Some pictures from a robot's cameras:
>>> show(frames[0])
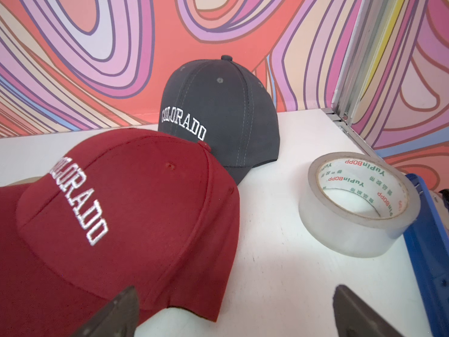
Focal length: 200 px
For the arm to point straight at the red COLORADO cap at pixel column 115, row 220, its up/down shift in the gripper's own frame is 0.2 cm up.
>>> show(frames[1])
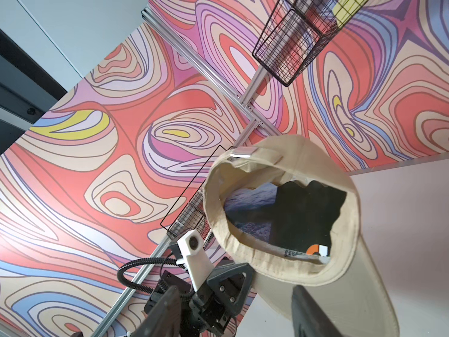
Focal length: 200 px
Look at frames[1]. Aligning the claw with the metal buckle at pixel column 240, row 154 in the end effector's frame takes 0.1 cm to the right and 2.0 cm up.
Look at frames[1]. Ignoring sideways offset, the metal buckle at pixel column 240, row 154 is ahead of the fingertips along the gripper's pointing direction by 12.9 cm.
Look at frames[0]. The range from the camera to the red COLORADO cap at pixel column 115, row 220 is 14.1 cm.
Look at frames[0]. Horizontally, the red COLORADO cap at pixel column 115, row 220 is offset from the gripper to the left.
